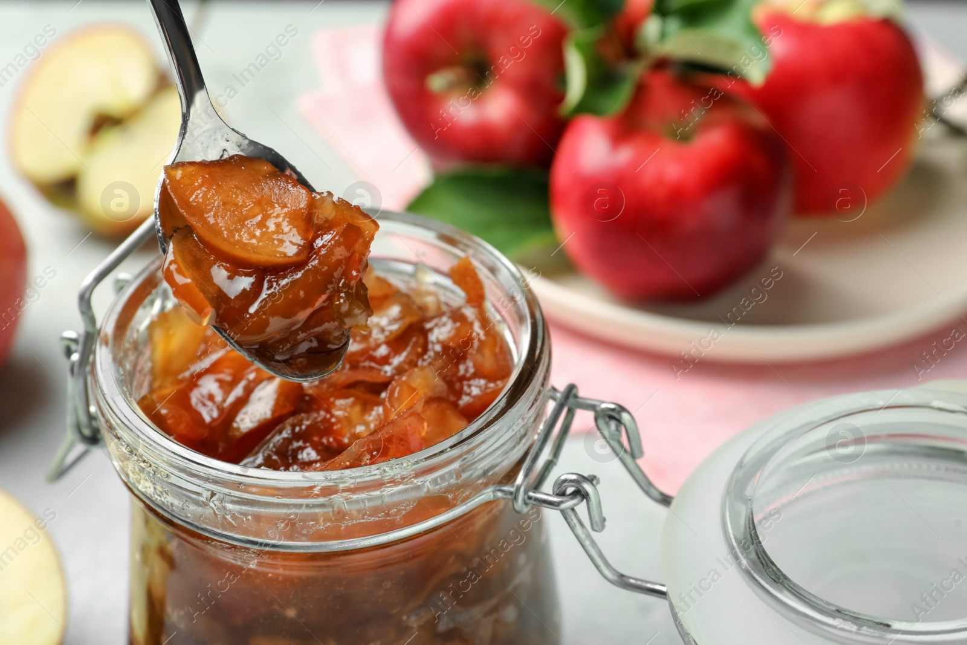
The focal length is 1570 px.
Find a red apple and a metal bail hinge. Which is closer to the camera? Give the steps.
Red apple: at (670, 191), depth ≈ 44.4 cm
Metal bail hinge: at (84, 355), depth ≈ 32.8 cm
Compare the depths: 32.8 < 44.4
Closer: metal bail hinge
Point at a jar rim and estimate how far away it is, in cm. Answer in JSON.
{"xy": [277, 478], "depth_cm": 28.7}
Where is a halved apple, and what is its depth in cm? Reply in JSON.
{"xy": [97, 127], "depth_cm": 52.0}
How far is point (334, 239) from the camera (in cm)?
30.5
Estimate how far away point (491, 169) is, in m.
0.496
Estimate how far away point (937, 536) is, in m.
0.319
